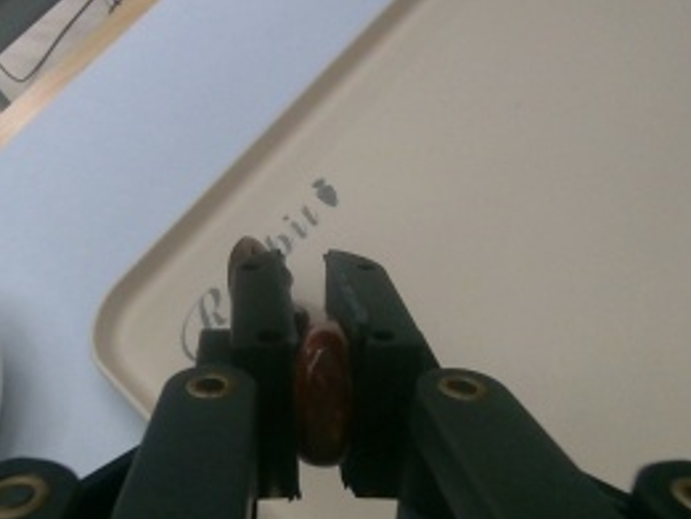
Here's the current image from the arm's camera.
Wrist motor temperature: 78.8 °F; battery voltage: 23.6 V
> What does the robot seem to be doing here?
It seems to be picking up or putting down a shiny reddish-brown object at the tray.
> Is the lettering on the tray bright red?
No, the lettering is grey.
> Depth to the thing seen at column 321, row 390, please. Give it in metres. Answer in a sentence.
The camera sees the thing seen at column 321, row 390 at a depth of 0.089 m.
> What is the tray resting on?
The tray is resting on a pale bluish surface.
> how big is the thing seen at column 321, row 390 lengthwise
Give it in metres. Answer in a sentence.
End to end, the thing seen at column 321, row 390 spans about 0.022 m.
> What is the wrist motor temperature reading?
78.8 °F
